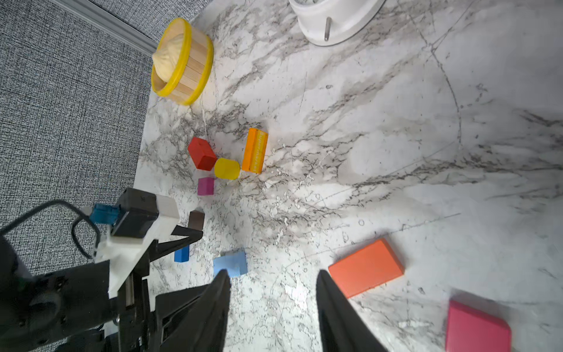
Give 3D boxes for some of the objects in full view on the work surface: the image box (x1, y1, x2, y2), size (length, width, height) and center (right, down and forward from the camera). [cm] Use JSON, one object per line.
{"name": "yellow block", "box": [242, 128, 268, 174], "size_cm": [5.6, 1.5, 2.8], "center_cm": [-3.6, -3.3, 28.5]}

